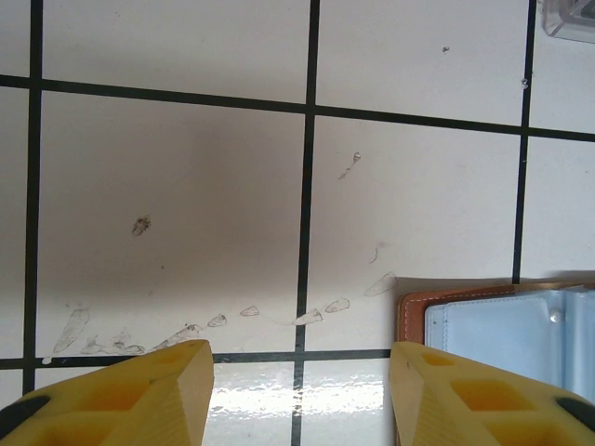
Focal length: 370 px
nearer to lens (point [558, 188] / point [134, 254]): point [134, 254]
nearer to lens (point [154, 152] / point [458, 183]): point [154, 152]
nearer to lens (point [523, 242] / point [248, 76]): point [248, 76]
